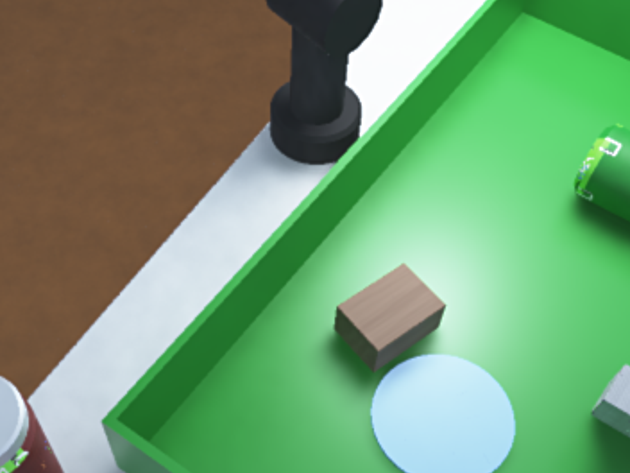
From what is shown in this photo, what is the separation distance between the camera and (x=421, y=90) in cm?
75.5

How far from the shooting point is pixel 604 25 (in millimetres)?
867

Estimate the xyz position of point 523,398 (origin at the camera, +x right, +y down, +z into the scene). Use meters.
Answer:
(0.153, 0.119, 0.654)

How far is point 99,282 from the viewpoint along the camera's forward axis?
5.963 feet

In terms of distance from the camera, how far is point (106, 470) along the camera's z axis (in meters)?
0.607

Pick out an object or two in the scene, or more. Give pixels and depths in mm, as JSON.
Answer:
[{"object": "block", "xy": [389, 316], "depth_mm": 653}]

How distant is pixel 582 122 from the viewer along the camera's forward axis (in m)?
0.824

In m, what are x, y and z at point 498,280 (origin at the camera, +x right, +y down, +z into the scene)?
(0.146, 0.035, 0.716)

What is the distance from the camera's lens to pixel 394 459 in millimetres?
616

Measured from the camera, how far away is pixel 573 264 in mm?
729

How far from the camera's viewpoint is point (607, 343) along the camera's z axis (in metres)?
0.686
